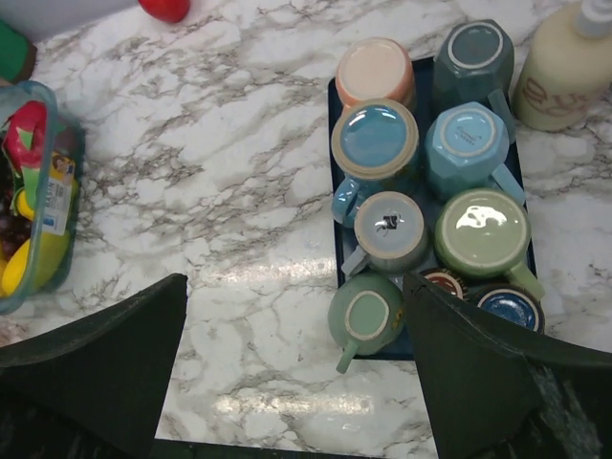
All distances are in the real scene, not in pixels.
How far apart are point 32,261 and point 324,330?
1.385 feet

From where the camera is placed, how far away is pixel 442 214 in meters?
0.36

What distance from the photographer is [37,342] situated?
81 millimetres

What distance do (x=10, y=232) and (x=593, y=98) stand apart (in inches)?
31.45

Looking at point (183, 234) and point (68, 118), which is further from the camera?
point (68, 118)

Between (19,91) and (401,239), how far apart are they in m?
0.66

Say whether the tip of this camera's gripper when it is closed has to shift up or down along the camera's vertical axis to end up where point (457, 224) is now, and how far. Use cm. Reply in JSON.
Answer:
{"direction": "up", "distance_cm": 2.6}

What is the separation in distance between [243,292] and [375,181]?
0.810ft

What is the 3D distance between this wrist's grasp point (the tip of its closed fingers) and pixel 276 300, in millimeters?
349

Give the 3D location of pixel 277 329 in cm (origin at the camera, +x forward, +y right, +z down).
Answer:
(48.2, -4.0, 12.6)

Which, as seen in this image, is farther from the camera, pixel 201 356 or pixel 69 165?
pixel 69 165

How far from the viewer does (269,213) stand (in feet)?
1.68

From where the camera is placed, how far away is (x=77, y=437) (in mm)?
78

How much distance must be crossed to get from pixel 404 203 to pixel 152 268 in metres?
0.39

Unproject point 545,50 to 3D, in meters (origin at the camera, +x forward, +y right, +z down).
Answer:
(0.324, 0.207, -0.158)

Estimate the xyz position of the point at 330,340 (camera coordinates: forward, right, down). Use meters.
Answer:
(0.458, 0.027, 0.133)

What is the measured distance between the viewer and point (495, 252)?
1.099ft

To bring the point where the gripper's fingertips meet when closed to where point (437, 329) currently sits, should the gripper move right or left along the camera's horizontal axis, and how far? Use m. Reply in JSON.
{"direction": "right", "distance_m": 0.043}

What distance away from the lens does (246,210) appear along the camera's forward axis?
52.4cm

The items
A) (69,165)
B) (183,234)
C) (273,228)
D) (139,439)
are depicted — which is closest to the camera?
(139,439)

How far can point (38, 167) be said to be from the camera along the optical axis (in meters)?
0.58

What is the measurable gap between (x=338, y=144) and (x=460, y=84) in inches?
5.05

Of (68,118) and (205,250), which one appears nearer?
(205,250)

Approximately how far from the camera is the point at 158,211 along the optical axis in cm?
57.3

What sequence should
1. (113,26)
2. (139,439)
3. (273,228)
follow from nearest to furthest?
1. (139,439)
2. (273,228)
3. (113,26)

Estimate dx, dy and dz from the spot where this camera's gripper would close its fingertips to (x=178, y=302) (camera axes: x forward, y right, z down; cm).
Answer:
(-1.2, -4.2, 0.6)

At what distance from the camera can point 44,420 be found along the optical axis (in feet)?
0.23
